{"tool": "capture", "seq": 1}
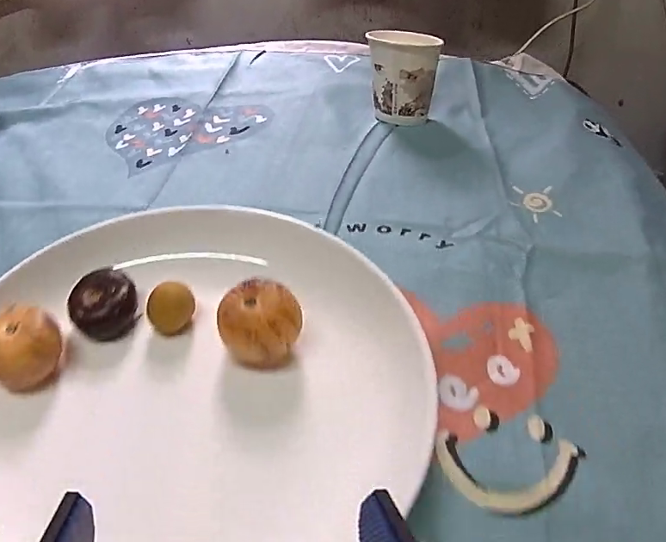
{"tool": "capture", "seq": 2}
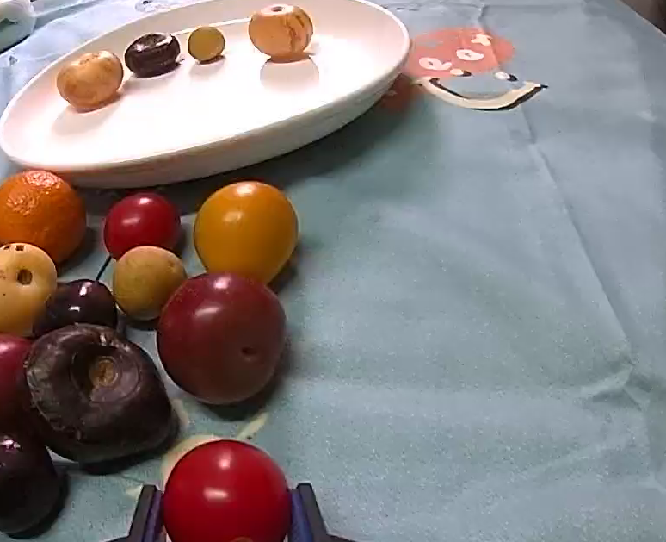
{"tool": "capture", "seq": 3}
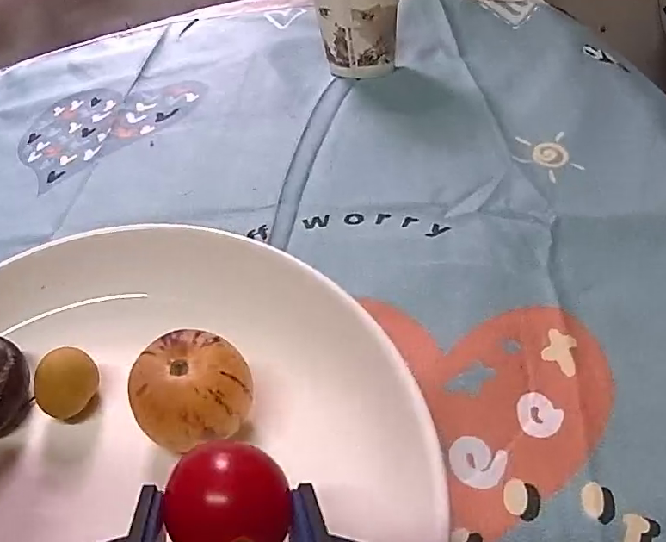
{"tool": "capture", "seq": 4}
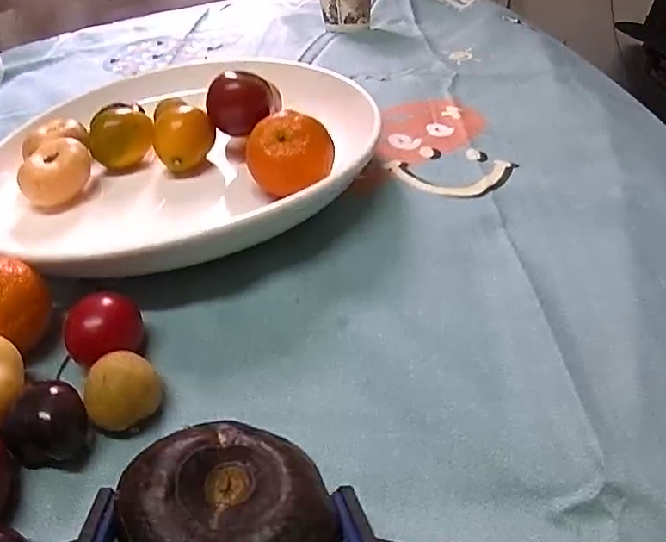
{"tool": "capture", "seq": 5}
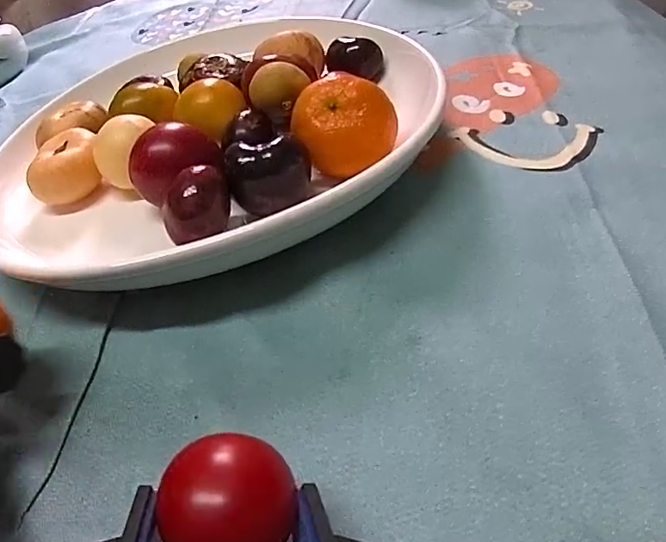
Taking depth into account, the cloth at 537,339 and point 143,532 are thirteen centimetres apart.
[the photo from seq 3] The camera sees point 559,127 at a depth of thirty-one centimetres.
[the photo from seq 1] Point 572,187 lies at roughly forty centimetres from the camera.
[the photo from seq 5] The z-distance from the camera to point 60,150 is twenty-five centimetres.
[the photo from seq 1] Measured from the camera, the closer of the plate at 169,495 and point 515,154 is the plate at 169,495.
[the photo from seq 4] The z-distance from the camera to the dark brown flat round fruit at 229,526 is nine centimetres.
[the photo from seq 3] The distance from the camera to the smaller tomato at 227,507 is ten centimetres.
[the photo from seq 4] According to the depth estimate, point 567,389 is eighteen centimetres from the camera.
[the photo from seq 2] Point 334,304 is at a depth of nineteen centimetres.
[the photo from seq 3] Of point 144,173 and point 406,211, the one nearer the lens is point 406,211.
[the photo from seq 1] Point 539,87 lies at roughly fifty-seven centimetres from the camera.
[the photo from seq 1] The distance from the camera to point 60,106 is fifty-five centimetres.
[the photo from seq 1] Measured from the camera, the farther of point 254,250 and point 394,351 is point 254,250.
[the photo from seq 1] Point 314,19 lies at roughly one hundred five centimetres from the camera.
